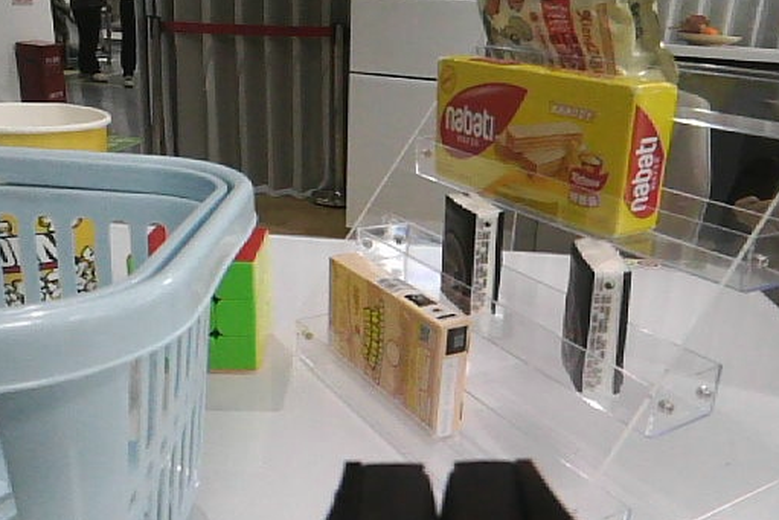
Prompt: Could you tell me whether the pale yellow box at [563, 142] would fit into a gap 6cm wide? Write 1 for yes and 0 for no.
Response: 0

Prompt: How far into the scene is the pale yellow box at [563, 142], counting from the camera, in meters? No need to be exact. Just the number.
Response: 0.48

